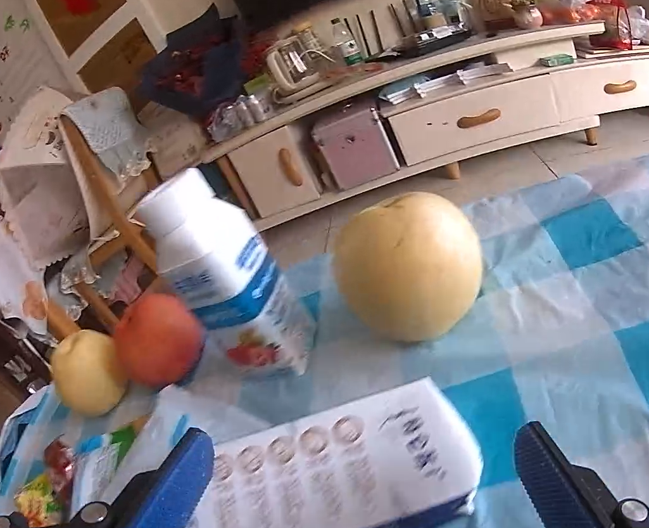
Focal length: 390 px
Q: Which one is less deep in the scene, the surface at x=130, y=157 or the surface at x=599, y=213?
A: It looks like the surface at x=599, y=213 is nearer.
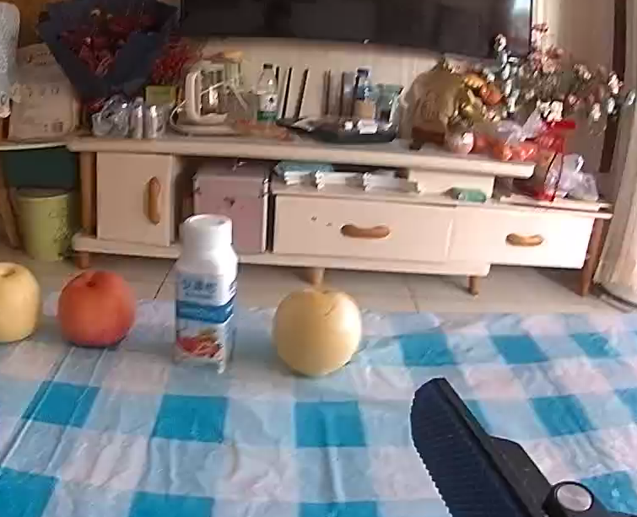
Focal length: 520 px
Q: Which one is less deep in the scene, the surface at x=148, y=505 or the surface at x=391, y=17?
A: It looks like the surface at x=148, y=505 is nearer.
